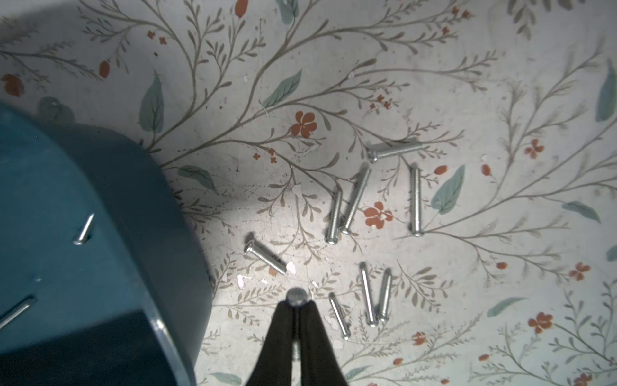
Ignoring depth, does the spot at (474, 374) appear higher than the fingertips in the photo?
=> no
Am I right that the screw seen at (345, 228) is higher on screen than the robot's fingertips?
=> yes
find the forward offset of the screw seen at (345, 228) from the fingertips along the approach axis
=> 5.6 centimetres
